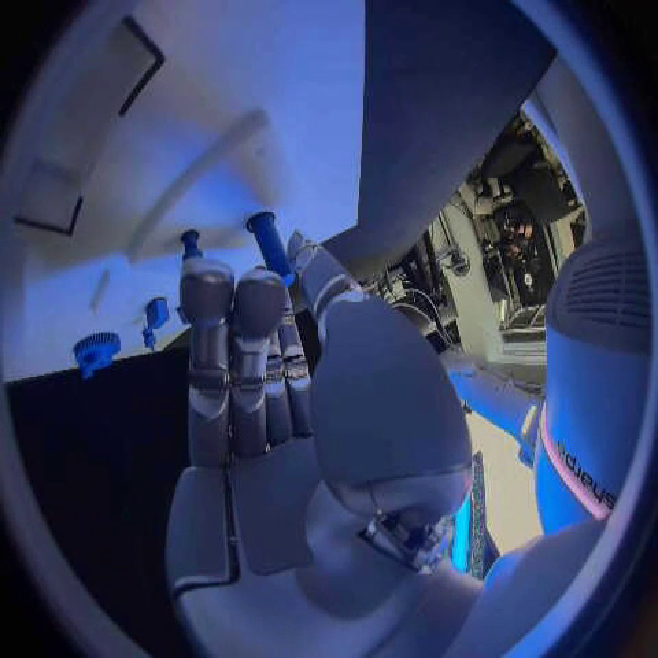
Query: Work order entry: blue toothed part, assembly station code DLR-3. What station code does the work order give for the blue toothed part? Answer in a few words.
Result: Station code DLR-3
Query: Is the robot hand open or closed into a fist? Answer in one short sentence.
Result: The hand is open, with its fingers extended.
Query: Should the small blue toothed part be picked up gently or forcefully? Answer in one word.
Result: Gently
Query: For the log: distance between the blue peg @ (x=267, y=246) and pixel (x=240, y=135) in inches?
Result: ~2 inches
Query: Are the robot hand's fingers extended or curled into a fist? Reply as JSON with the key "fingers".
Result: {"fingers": "extended"}
